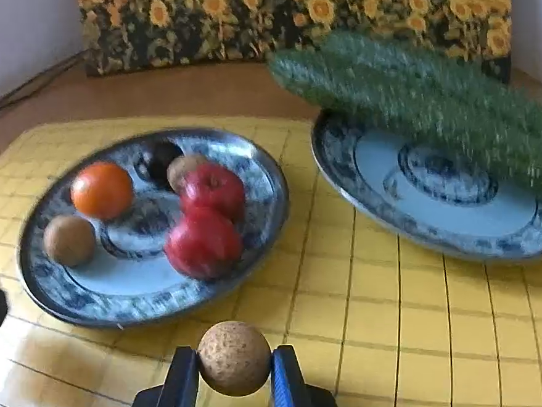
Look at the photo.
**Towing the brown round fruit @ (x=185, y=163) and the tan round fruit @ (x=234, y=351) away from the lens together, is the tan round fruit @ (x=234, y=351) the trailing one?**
Yes.

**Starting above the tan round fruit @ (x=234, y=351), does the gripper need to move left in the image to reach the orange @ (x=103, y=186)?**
Yes.

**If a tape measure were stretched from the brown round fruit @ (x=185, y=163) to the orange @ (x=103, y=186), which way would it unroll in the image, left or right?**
Left.

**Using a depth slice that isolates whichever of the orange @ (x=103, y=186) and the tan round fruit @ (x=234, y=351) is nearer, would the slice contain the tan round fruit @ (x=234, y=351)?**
Yes.

